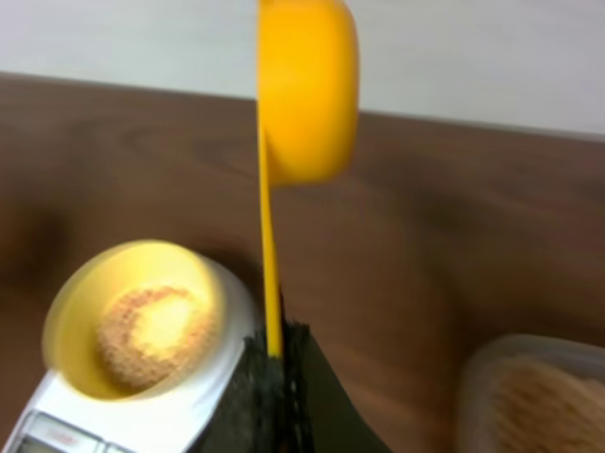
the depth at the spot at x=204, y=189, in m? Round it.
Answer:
0.46 meters
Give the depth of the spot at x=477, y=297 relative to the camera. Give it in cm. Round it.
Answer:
36 centimeters
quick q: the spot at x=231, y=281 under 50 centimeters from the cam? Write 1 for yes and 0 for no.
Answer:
1
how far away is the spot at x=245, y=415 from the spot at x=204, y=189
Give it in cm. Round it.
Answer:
41 centimeters
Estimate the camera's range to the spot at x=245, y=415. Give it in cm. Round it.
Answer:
7 centimeters
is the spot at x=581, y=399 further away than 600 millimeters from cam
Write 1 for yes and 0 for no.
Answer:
0
